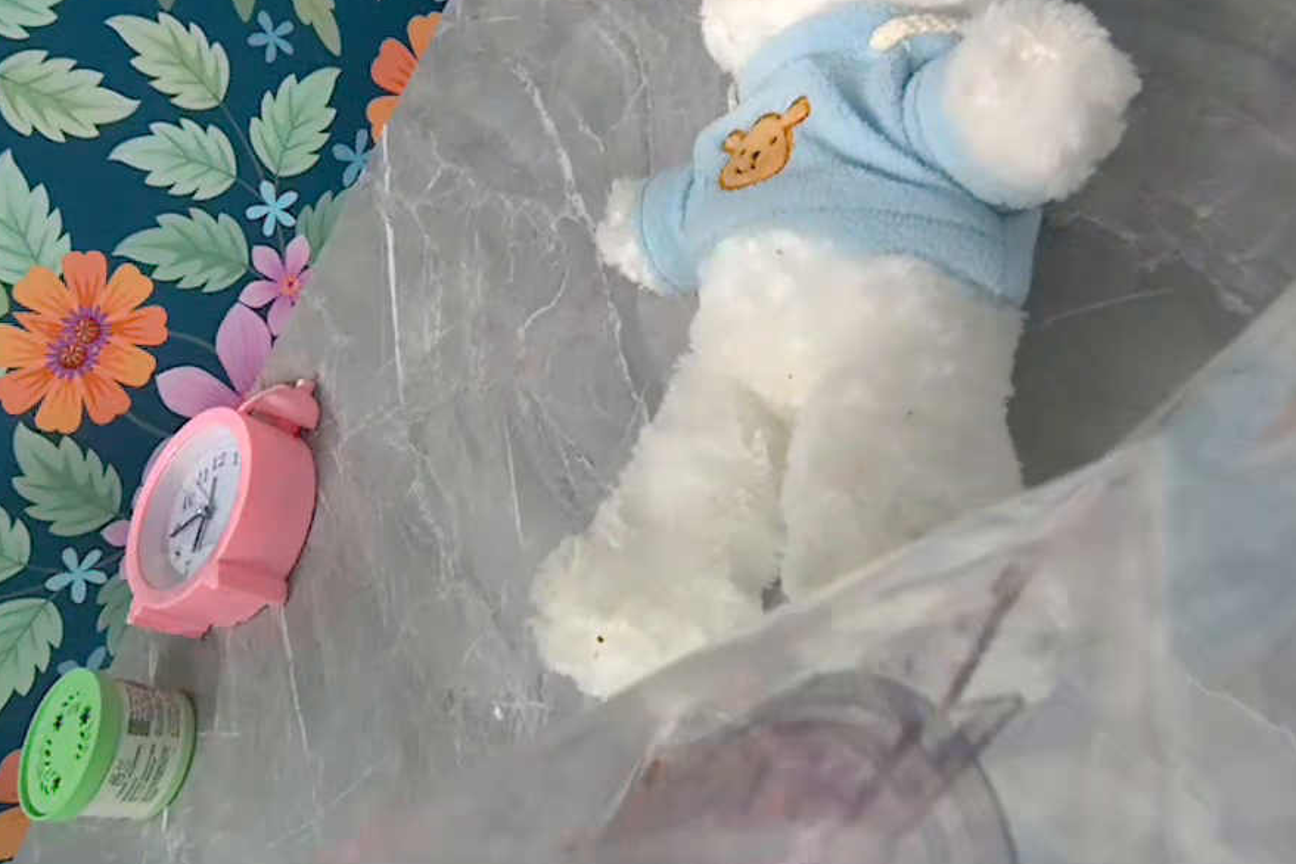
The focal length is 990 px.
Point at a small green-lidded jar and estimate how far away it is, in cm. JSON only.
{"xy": [106, 742], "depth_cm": 48.6}
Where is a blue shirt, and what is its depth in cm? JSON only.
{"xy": [835, 158], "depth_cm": 29.7}
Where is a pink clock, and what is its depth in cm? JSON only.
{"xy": [224, 503], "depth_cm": 51.7}
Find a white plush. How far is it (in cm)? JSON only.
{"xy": [824, 435], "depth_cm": 28.1}
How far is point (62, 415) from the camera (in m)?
0.613
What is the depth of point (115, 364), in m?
0.626
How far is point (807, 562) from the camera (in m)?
0.261
